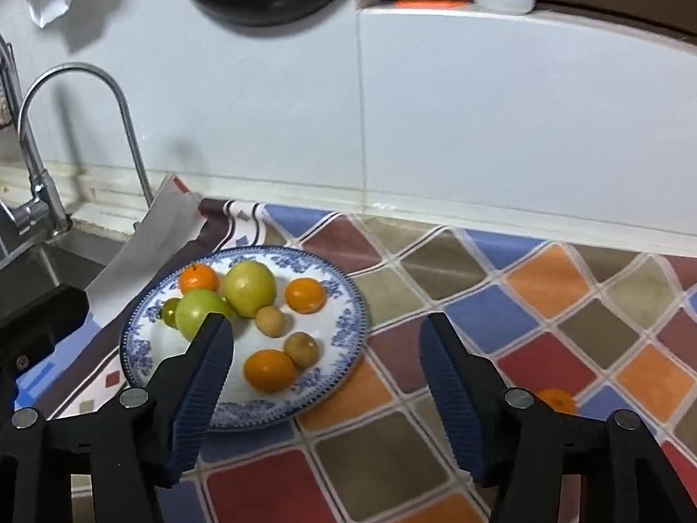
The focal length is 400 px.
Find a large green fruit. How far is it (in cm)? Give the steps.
Position in the image: (250, 286)
Edge pixels: (233, 266), (264, 307)
Size in the image = √((264 − 233)² + (307 − 266)²) = 51 px
True size ≈ 4.5 cm
Distance from the camera = focal length × true size ÷ size in the image = 400 × 4.5 ÷ 51 = 35.3 cm
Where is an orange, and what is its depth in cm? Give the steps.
Position in the image: (304, 294)
Edge pixels: (289, 306), (321, 284)
Size in the image = √((321 − 289)² + (306 − 284)²) = 39 px
True size ≈ 3.5 cm
Distance from the camera = focal length × true size ÷ size in the image = 400 × 3.5 ÷ 39 = 35.9 cm
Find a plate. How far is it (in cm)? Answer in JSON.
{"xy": [336, 326], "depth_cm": 32.5}
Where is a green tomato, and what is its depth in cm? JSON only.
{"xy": [171, 303], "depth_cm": 33.6}
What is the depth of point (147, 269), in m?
0.41
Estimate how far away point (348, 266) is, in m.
0.41
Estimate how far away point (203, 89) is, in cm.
43.1
